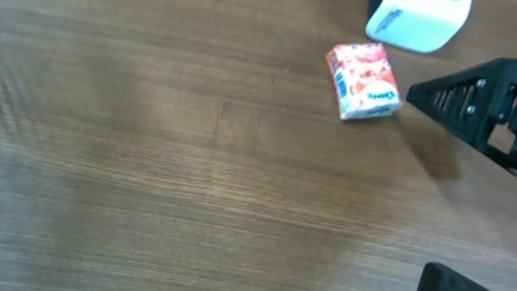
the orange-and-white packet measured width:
54 mm
